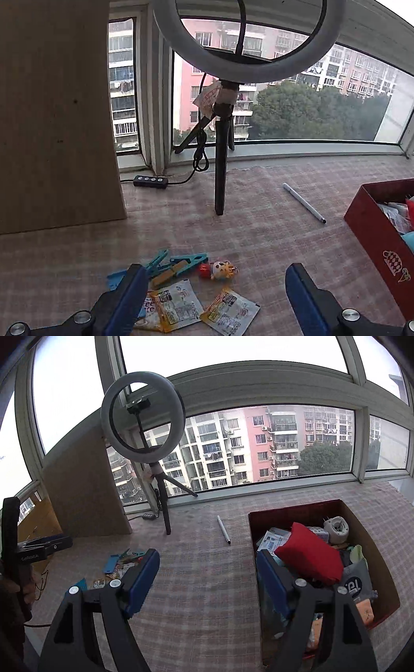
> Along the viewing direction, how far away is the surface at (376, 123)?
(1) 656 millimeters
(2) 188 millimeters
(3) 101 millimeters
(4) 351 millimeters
(1)
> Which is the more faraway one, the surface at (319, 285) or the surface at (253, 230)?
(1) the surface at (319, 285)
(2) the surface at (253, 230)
(2)
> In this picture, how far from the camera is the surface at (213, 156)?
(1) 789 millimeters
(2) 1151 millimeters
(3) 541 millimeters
(3)
